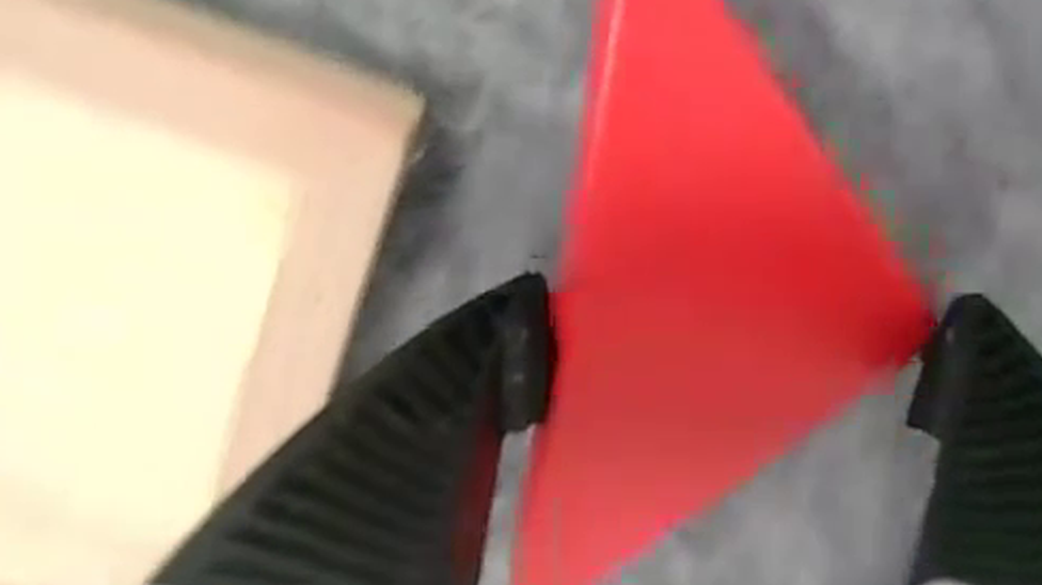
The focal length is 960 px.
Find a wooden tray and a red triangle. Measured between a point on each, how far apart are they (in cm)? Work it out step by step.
Wooden tray: at (167, 182), depth ≈ 11.5 cm
Red triangle: at (733, 299), depth ≈ 11.2 cm
Gap across the image ≈ 6.8 cm
Depth gap = 11.5 − 11.2 = 0.3 cm
Straight-line distance = √(gap across the image² + depth gap²) = √(6.8² + 0.3²) = 6.8 cm
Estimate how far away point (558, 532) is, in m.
0.127
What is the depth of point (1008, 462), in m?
0.092
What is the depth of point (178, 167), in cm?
11.4
